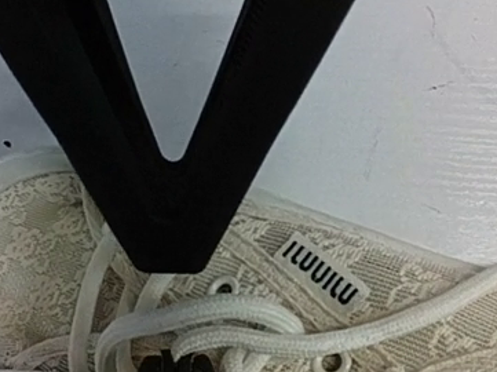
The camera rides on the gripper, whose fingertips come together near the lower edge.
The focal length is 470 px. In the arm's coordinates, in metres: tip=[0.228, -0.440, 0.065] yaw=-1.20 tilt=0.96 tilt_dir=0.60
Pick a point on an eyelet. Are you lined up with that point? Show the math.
Eyelet: at (332, 368)
Going straight down, the gripper lands at: (241, 363)
Error right in the image ≈ 0.032 m
Error up in the image ≈ -0.001 m
Image right, in the arm's axes = (cos(yaw), sin(yaw)) = (cos(-1.20), sin(-1.20)) = (0.362, -0.932)
Image up, in the arm's axes = (-sin(yaw), cos(yaw)) = (0.932, 0.362)
Move = error right × image right + error up × image up = 0.032 × (0.362, -0.932) + (-0.001) × (0.932, 0.362) = (0.011, -0.030) m
New position = tip + move = (0.228, -0.440) + (0.011, -0.030) = (0.239, -0.470) m
Distance to move = √(0.011² + (-0.030)²) = 0.032 m
Lined up (within 0.02 m)? 0.032 ≥ 0.02, so no
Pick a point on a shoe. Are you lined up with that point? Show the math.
Shoe: at (365, 350)
Going straight down, the gripper lands at: (241, 363)
Error right in the image ≈ 0.039 m
Error up in the image ≈ 0.002 m
Image right, in the arm's axes = (cos(yaw), sin(yaw)) = (cos(-1.20), sin(-1.20)) = (0.362, -0.932)
Image up, in the arm's axes = (-sin(yaw), cos(yaw)) = (0.932, 0.362)
Move = error right × image right + error up × image up = 0.039 × (0.362, -0.932) + 0.002 × (0.932, 0.362) = (0.016, -0.036) m
New position = tip + move = (0.228, -0.440) + (0.016, -0.036) = (0.244, -0.476) m
Distance to move = √(0.016² + (-0.036)²) = 0.039 m
Lined up (within 0.02 m)? 0.039 ≥ 0.02, so no
